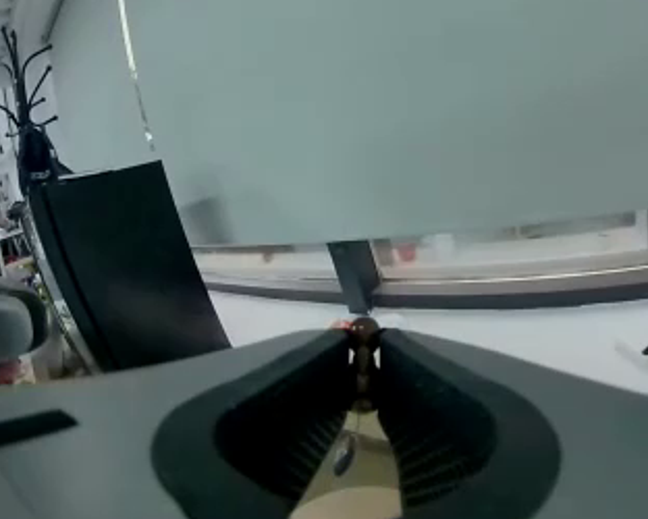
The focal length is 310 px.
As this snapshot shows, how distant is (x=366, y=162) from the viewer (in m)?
0.74

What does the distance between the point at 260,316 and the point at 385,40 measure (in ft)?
3.52

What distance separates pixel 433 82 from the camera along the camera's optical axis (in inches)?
21.81

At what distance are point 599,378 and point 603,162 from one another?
43.4 cm

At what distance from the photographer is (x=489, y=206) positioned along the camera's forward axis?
2.019ft

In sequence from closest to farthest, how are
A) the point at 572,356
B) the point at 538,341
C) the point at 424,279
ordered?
1. the point at 572,356
2. the point at 538,341
3. the point at 424,279

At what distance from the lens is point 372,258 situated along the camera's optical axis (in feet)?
3.52

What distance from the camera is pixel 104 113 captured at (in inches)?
60.10

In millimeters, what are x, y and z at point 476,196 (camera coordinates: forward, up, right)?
(620, 128, 330)

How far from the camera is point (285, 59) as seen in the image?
724 mm

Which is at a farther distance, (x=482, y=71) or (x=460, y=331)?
(x=460, y=331)

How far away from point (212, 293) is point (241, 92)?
3.562ft

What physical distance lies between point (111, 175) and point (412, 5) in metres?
0.89

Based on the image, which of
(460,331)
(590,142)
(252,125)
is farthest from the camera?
(252,125)

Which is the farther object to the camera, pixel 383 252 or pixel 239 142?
pixel 383 252

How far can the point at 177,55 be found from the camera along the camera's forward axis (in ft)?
3.16

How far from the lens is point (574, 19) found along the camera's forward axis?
0.34 metres

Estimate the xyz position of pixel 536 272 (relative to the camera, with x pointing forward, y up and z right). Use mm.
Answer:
(800, -65, 607)

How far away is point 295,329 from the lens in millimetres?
1109

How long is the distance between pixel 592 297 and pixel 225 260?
180.6 cm

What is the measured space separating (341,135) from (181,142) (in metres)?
0.76

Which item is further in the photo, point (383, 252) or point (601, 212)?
point (383, 252)

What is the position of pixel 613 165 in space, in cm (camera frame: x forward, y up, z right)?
(43.0, 15.1, 55.0)
